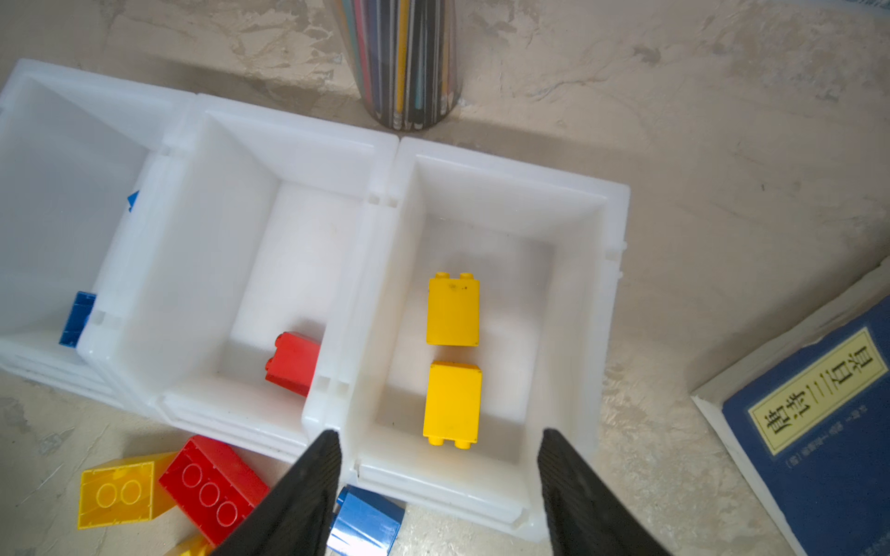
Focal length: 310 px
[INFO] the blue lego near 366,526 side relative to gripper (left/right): left
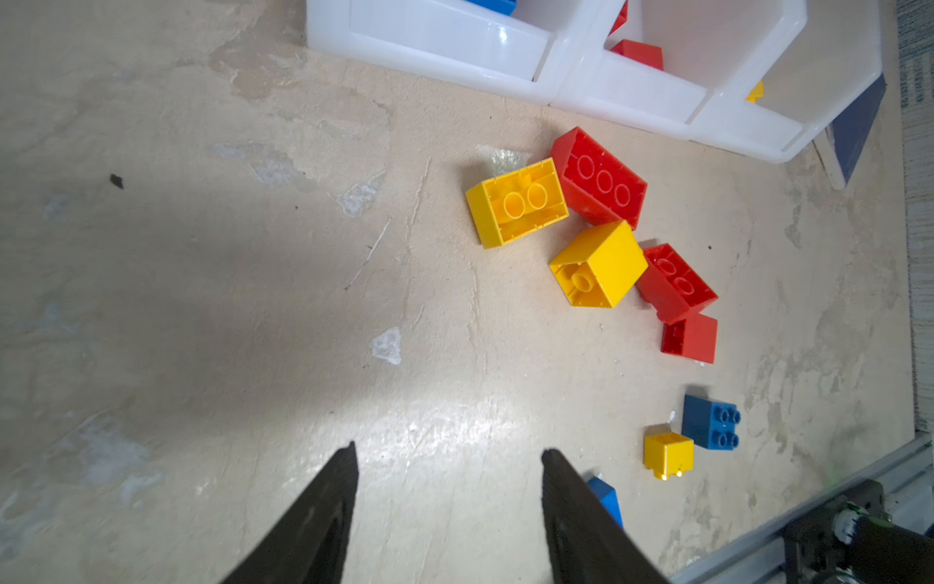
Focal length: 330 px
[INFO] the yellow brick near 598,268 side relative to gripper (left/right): right
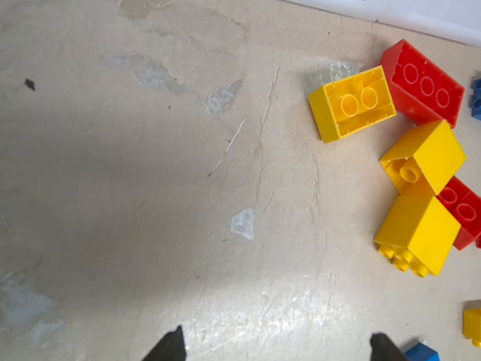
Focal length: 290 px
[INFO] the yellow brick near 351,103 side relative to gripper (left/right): right
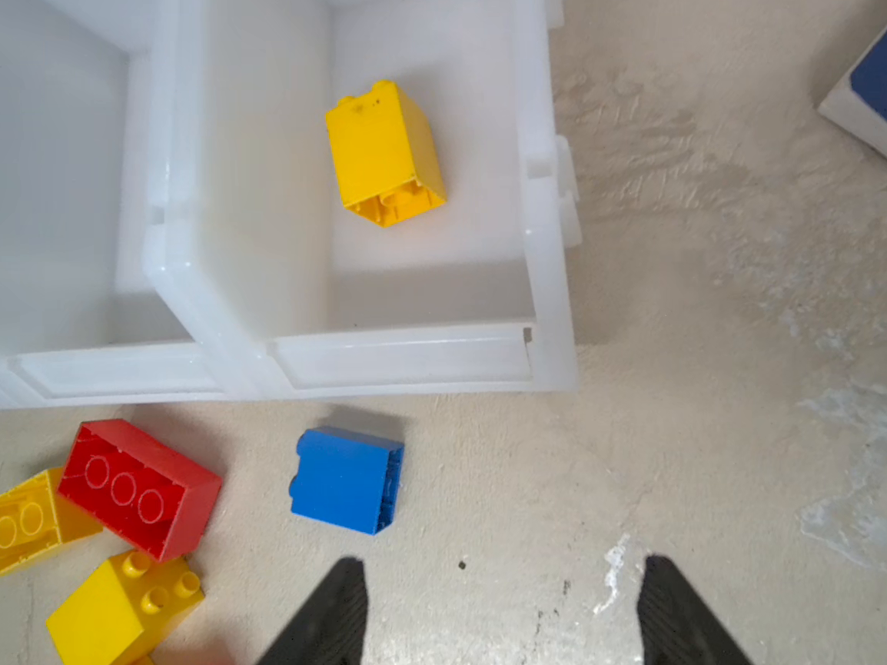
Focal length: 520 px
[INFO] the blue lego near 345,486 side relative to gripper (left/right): left
